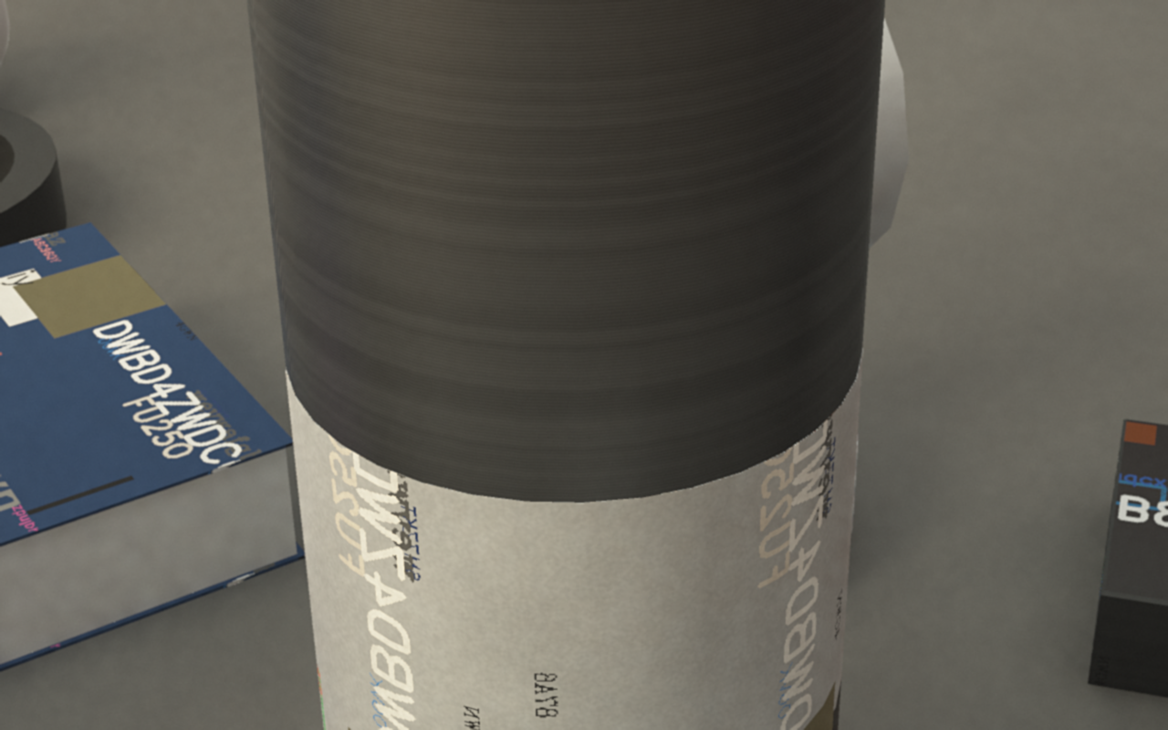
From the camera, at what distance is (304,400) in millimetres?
306

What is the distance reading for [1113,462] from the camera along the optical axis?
56.1 cm

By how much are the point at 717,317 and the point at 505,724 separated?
0.242 feet

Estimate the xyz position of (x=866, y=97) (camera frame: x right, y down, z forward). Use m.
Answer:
(0.038, -0.036, 0.283)

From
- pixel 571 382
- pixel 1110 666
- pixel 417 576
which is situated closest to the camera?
pixel 571 382

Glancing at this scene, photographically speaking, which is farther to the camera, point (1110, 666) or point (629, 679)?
point (1110, 666)

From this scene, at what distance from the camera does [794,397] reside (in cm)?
29.2

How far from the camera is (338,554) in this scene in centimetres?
31.3

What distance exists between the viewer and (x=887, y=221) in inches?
18.99

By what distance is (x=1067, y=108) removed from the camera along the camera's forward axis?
74.6 cm

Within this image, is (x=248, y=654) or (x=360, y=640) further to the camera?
(x=248, y=654)

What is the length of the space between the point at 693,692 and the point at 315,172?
0.095 meters

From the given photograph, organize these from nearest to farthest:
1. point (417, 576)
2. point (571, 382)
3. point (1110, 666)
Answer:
point (571, 382) < point (417, 576) < point (1110, 666)

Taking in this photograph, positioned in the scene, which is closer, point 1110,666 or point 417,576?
point 417,576

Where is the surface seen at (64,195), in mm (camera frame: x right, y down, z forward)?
(-173, -56, 700)

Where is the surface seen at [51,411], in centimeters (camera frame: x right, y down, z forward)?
(-13.3, 1.1, 52.5)

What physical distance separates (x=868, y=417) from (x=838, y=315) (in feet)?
0.953

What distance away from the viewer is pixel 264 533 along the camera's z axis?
0.522 meters

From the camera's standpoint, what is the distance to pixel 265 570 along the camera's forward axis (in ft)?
1.724

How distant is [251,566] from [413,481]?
0.798 feet

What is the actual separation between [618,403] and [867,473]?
0.952 ft

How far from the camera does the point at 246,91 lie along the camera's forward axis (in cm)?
76.7

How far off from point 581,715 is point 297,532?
0.245 metres
